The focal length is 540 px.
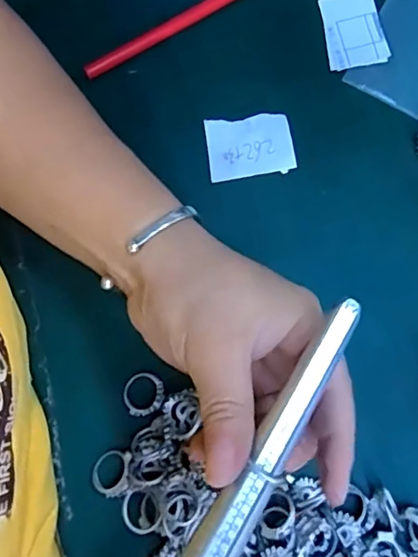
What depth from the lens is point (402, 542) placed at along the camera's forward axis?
299 millimetres

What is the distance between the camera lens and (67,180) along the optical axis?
0.251 m

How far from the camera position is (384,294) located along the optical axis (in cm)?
32.7

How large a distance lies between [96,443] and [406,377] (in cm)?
17.7

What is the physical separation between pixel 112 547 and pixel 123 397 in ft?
0.237

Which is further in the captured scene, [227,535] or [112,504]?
[112,504]

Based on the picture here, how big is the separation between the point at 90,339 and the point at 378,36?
0.845 ft

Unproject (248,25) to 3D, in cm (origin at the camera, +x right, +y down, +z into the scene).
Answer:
(2.6, -16.5, 33.8)

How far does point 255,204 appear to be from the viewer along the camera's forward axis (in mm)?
333

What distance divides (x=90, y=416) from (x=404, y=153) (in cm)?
24.0

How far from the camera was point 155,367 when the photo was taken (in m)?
0.312

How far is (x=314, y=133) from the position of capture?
0.333m

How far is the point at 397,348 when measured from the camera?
0.322m

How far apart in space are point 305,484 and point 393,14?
0.958 feet

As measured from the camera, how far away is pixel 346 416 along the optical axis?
0.747 ft

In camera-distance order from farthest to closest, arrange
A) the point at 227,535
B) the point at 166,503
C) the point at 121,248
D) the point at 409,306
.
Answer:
the point at 409,306 > the point at 166,503 > the point at 121,248 > the point at 227,535

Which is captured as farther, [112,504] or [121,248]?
[112,504]

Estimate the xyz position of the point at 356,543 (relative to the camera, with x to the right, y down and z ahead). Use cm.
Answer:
(7.4, 13.0, 28.4)

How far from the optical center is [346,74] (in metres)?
0.330

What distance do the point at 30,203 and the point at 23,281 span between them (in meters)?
0.075

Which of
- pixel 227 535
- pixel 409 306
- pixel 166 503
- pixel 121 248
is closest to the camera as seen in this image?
pixel 227 535

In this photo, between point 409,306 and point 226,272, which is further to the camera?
point 409,306

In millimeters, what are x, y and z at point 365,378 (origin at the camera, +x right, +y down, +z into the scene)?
(92, 57, 321)
